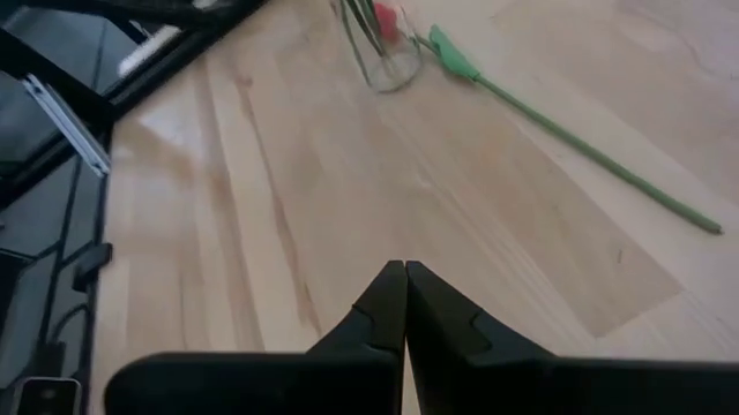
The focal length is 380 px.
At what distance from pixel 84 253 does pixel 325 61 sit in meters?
0.353

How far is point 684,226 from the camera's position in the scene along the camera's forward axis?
192 mm

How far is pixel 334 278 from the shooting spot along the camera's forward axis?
0.271 meters

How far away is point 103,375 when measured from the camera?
1.077 ft

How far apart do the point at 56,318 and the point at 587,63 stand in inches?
21.50

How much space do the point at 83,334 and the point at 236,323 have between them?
0.192 meters

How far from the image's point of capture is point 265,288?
11.57 inches

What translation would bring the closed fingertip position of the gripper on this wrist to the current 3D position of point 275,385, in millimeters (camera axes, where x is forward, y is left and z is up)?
(-74, 20, 2)

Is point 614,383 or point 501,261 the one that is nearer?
point 614,383

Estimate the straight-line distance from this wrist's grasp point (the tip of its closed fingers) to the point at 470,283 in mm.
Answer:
131

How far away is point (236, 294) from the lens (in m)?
0.304

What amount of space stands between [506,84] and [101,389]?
1.383ft

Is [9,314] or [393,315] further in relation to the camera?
[9,314]

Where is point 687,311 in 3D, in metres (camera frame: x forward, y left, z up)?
(0.176, -0.151, -0.048)

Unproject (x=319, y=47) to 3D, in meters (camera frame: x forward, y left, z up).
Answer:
(0.417, 0.058, 0.182)

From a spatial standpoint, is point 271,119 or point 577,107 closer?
point 577,107

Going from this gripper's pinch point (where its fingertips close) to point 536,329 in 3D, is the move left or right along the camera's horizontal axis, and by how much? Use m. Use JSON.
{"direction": "right", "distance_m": 0.078}

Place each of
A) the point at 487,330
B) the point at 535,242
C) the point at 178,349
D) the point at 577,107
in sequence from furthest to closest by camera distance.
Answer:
the point at 178,349 → the point at 577,107 → the point at 535,242 → the point at 487,330

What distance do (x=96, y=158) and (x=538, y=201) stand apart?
21.98 inches

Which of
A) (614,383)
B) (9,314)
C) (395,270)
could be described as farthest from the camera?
(9,314)

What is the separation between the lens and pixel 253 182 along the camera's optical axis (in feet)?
1.177

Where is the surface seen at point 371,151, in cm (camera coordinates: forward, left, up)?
(31.1, 0.0, 4.9)

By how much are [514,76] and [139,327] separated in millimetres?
385

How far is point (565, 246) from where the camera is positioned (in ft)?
0.699

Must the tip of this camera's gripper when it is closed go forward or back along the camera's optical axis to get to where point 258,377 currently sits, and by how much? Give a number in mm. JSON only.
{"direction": "back", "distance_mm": 74}

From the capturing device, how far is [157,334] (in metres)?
0.322

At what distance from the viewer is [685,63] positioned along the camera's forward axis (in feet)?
0.756
